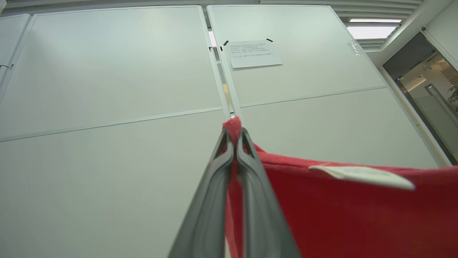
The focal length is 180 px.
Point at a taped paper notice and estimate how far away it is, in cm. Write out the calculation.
Location: (252, 54)
Opposite edges: (253, 40), (255, 66)
Size in pixels = sqrt((255 - 253)^2 + (66 - 40)^2) = 26 px
True size ≈ 13.3 cm
Distance = focal length * true size / size in pixels = 180 * 13.3 / 26 = 92.1 cm
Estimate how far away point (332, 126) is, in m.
0.88
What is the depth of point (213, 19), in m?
0.94
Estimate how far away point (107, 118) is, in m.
0.70
